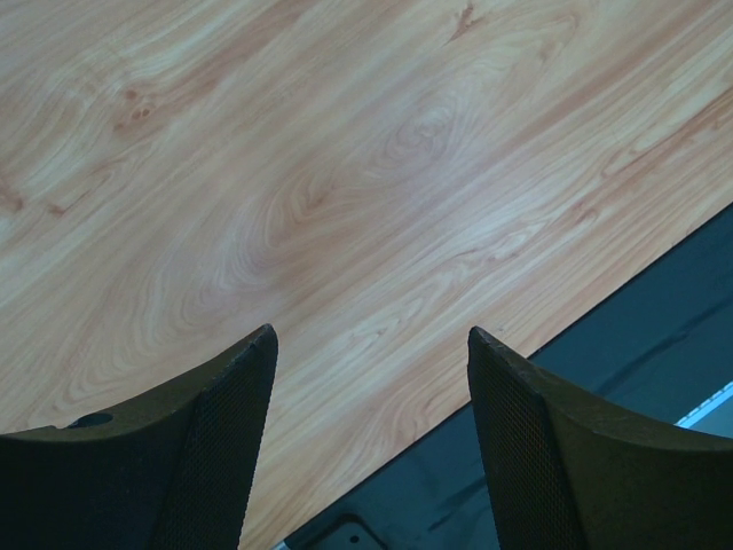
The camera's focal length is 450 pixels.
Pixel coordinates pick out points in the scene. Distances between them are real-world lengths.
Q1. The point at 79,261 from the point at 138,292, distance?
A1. 3.6 centimetres.

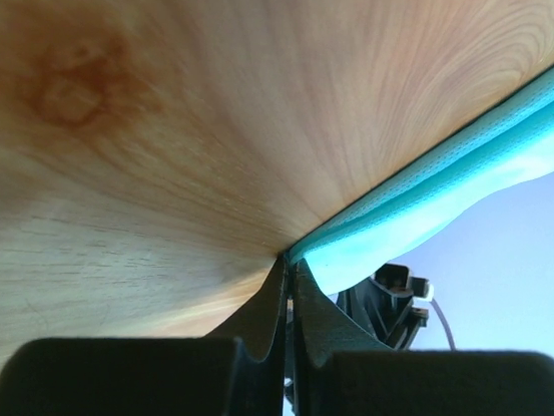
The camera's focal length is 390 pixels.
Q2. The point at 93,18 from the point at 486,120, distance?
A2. 12.8 centimetres.

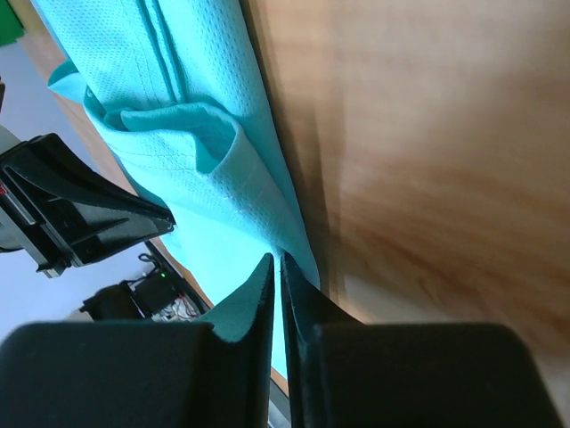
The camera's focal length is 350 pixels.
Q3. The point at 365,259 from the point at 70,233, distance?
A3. 25.5 centimetres.

